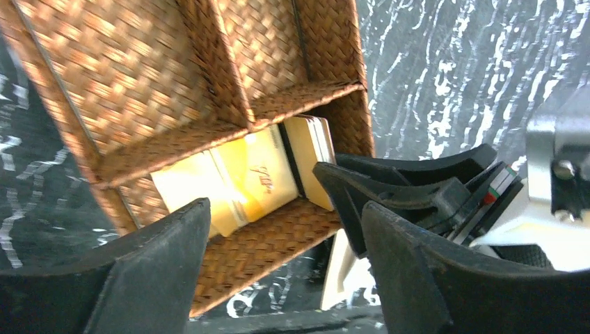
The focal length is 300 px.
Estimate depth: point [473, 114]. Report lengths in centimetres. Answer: 43.6
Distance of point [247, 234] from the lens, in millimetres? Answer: 269
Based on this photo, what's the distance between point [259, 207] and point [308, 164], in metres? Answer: 0.062
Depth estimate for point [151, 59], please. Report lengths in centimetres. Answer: 21.7
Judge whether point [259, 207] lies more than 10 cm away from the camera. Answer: Yes
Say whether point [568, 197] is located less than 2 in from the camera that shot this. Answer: No
